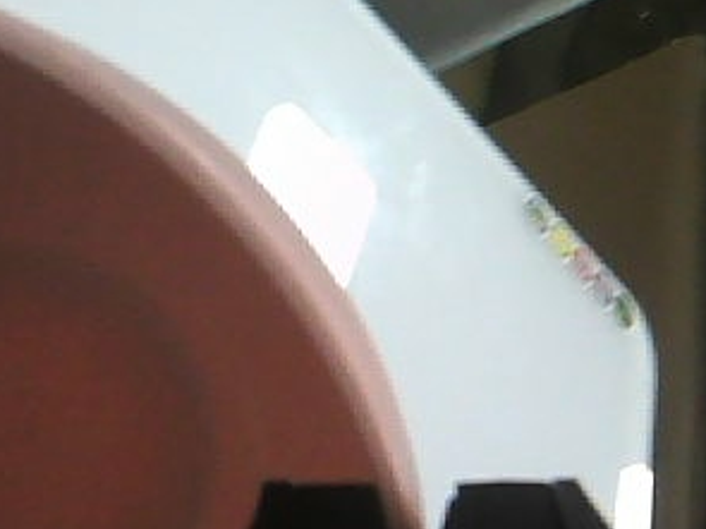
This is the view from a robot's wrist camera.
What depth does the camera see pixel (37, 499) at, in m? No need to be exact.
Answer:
0.16 meters
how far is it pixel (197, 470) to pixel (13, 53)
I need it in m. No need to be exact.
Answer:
0.06 meters
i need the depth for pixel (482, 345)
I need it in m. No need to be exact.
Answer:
0.69 meters
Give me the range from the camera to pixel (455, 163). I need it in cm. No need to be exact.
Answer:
73 centimeters
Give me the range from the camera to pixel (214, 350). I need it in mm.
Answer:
153 millimeters
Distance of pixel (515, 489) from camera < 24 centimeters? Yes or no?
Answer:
yes
